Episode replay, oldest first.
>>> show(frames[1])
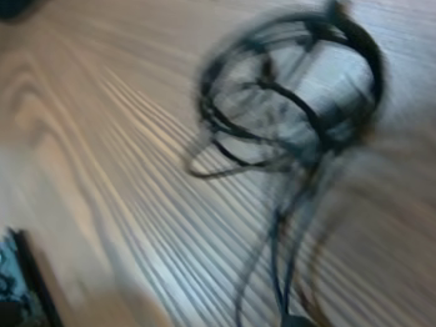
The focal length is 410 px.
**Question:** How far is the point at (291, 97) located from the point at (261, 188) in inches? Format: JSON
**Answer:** {"answer_in": 2.5}

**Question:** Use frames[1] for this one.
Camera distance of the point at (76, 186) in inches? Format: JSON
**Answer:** {"answer_in": 16.8}

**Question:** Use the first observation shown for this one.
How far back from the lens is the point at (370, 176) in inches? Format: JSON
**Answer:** {"answer_in": 9.0}

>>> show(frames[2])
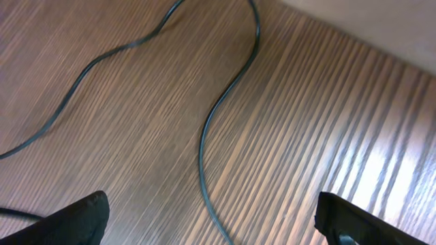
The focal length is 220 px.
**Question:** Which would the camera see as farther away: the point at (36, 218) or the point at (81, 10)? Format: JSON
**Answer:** {"answer": "point at (81, 10)"}

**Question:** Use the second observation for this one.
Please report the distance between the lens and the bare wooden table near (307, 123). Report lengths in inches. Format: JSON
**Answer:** {"answer_in": 7.6}

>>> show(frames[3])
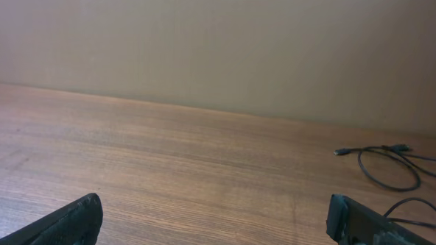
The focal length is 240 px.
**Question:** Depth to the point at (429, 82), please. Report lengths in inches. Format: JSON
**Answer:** {"answer_in": 21.8}

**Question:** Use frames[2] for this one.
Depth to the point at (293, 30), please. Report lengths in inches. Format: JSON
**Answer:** {"answer_in": 8.1}

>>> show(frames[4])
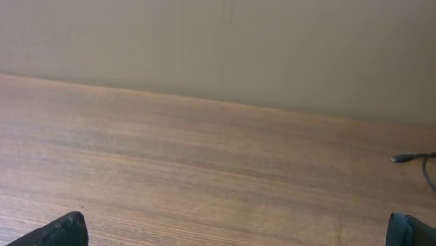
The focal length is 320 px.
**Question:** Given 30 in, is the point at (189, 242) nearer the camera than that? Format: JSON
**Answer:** {"answer": true}

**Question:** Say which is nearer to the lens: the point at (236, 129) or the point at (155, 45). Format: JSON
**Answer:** {"answer": "point at (236, 129)"}

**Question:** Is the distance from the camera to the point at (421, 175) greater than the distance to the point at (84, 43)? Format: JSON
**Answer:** {"answer": false}

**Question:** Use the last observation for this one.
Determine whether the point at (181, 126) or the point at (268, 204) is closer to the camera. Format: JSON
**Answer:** {"answer": "point at (268, 204)"}

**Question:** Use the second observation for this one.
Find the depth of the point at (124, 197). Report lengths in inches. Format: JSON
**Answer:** {"answer_in": 7.3}

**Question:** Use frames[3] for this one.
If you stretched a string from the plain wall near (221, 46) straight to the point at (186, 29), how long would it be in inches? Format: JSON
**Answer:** {"answer_in": 3.7}

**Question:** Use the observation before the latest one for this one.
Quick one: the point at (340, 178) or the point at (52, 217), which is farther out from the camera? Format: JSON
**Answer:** {"answer": "point at (340, 178)"}

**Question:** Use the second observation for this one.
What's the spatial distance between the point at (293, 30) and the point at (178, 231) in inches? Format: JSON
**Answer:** {"answer_in": 8.1}

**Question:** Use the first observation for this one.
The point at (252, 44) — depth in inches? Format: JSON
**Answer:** {"answer_in": 12.3}

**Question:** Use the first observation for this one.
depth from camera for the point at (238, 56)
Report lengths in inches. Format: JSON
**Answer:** {"answer_in": 12.5}

